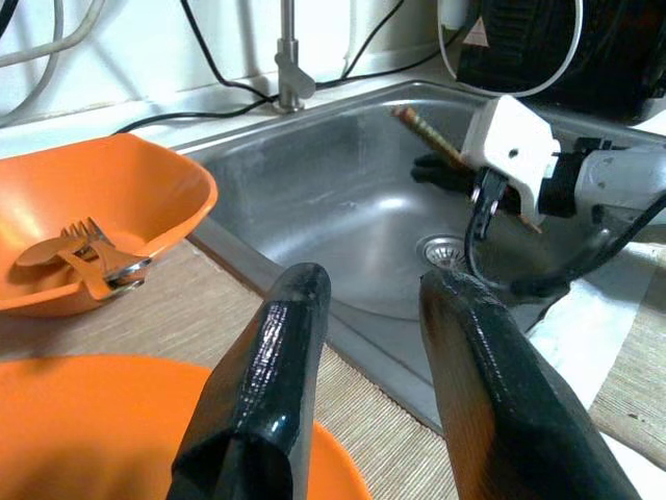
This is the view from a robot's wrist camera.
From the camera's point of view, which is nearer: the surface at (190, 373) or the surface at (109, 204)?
the surface at (190, 373)
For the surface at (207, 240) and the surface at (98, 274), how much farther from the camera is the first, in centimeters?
13.1 cm
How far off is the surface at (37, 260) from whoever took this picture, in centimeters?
26.8 cm
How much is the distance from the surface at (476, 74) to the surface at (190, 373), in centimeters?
65.4 cm
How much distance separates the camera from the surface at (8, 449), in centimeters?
17.7 cm
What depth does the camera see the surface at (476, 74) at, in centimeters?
67.7 cm
